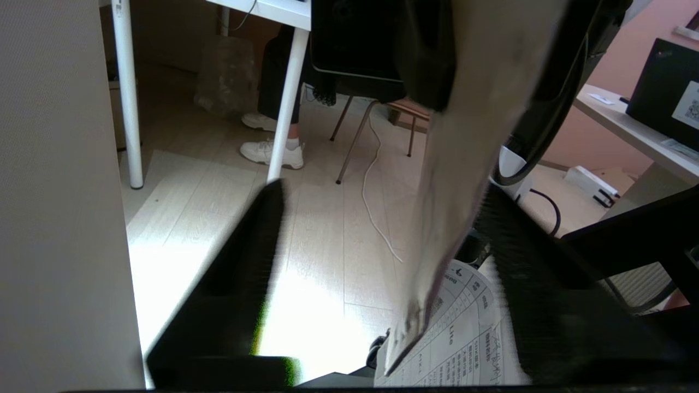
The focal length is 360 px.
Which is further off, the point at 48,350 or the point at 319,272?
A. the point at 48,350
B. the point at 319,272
B
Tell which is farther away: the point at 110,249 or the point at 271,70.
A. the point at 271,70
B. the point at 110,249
A
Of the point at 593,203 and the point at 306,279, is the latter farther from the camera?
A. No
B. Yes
A
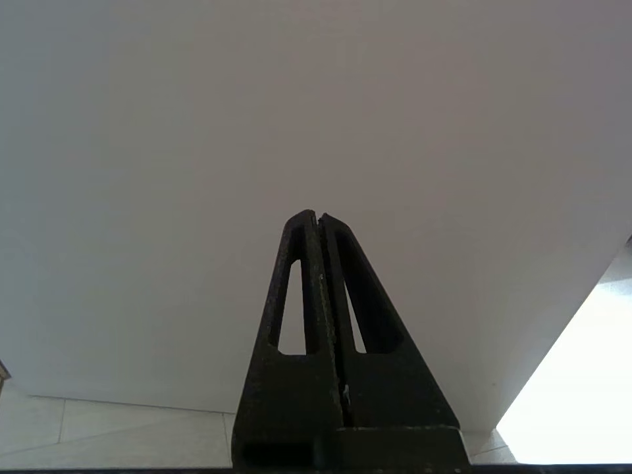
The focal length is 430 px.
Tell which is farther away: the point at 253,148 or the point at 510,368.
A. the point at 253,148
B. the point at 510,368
B
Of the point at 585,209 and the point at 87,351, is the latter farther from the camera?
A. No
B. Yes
B
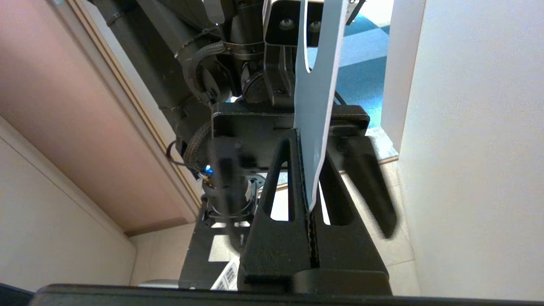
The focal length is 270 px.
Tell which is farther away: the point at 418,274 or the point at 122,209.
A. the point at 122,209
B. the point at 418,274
A
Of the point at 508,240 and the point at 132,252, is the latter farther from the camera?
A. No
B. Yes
B
